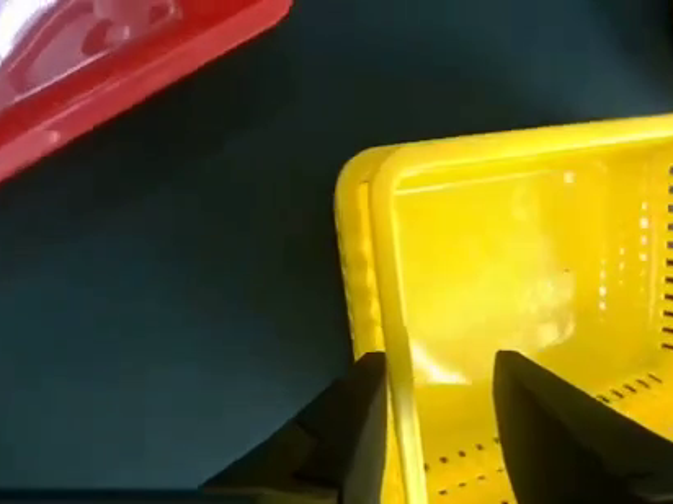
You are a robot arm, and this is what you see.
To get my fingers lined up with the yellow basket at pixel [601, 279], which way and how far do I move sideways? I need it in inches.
Right by 2.4 inches
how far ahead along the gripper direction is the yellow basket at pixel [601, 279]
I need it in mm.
Roughly 90 millimeters
